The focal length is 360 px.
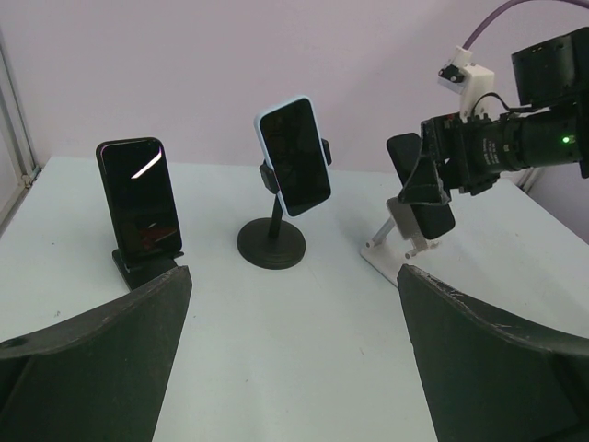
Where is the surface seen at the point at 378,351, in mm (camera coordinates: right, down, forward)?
(106, 166, 467)

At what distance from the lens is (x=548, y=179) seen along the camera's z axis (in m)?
0.952

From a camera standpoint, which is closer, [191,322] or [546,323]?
[191,322]

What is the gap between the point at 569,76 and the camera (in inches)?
12.41

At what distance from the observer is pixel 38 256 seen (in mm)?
486

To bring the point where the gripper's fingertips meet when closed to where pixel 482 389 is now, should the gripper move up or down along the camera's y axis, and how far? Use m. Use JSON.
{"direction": "down", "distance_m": 0.019}

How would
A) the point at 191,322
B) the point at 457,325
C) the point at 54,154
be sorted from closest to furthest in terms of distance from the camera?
1. the point at 457,325
2. the point at 191,322
3. the point at 54,154

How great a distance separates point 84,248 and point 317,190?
34.5cm

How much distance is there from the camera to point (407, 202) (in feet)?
1.593

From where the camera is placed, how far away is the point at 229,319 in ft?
1.528

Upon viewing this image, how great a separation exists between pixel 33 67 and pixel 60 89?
0.147 feet

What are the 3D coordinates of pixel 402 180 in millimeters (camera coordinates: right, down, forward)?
(144, -60, 493)

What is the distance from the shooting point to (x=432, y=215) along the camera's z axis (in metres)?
0.487

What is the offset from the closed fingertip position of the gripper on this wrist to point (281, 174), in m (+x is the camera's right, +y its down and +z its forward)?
(-0.018, -0.079, 0.296)

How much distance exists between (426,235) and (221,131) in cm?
44.8

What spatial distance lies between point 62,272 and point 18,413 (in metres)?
0.489

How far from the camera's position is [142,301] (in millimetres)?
107

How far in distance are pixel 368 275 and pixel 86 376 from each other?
1.725 ft

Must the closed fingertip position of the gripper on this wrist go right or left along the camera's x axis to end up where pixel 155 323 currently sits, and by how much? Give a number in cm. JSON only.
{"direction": "left", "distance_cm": 4.4}

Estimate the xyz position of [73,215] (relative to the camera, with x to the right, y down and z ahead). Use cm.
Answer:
(-35.3, -1.3, 56.0)

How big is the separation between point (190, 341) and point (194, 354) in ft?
0.060

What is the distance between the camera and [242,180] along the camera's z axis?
73.1cm

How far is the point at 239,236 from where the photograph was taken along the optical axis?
1.904 ft

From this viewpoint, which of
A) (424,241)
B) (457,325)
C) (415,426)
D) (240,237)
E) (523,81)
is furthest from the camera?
(240,237)

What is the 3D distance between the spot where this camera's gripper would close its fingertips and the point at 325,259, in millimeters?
446

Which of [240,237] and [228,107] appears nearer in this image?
[240,237]

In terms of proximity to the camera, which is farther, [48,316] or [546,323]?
[546,323]
